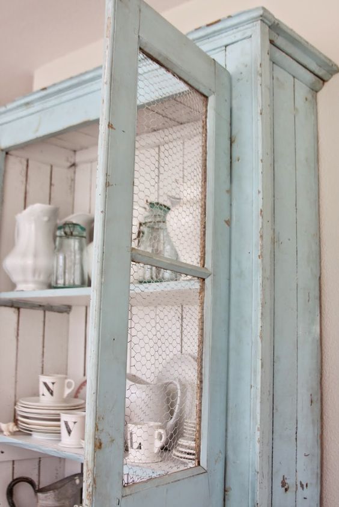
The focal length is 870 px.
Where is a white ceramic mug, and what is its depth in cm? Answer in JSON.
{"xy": [145, 441], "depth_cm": 191.7}
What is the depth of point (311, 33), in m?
2.294
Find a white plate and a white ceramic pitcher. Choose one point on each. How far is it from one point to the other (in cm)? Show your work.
White plate: pixel (47, 412), depth ≈ 248.5 cm
White ceramic pitcher: pixel (33, 248), depth ≈ 258.8 cm
Difference in the image plane ≈ 47.2 cm
Depth difference = 258.8 − 248.5 = 10.3 cm
Straight-line distance = √(difference in the image plane² + depth difference²) = √(47.2² + 10.3²) = 48.3 cm
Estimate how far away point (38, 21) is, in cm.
270.8
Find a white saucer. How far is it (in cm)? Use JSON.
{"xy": [50, 405], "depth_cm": 249.6}
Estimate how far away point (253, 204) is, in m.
2.009
